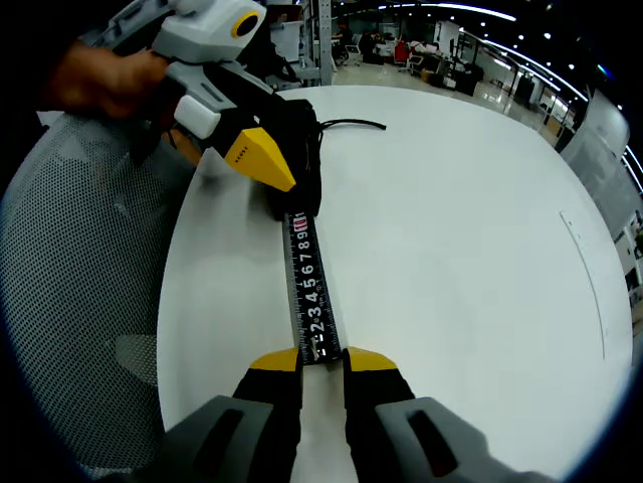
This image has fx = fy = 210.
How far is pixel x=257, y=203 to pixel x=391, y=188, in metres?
0.132 m
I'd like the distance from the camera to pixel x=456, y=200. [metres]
0.193 m
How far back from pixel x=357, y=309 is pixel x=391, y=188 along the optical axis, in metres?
0.060 m
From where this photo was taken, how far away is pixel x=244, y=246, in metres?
0.168 m
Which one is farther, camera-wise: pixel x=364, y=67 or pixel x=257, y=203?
pixel x=364, y=67
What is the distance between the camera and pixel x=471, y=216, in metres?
0.182 m
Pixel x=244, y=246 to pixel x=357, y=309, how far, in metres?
0.103 m
